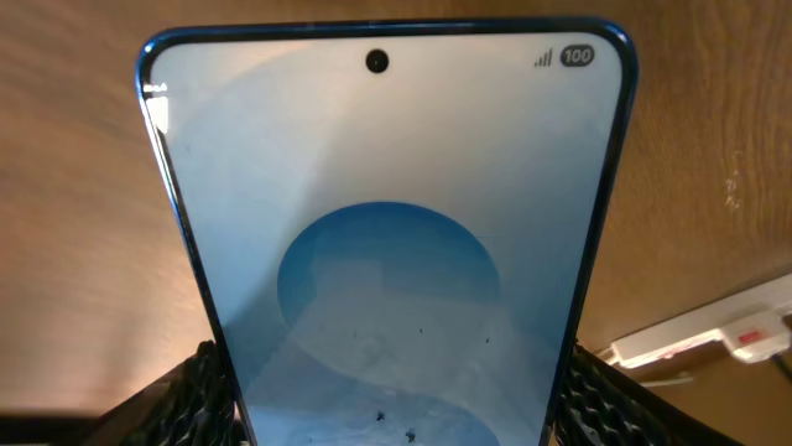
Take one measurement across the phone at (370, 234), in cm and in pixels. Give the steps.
Actual size ≈ 7.4 cm
Edges: (185, 238), (601, 230)
Size in the image = sqrt((601 - 185)^2 + (238 - 230)^2) = 416 px
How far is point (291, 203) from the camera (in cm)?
6.9
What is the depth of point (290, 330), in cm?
8.2
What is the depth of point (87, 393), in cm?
29.5
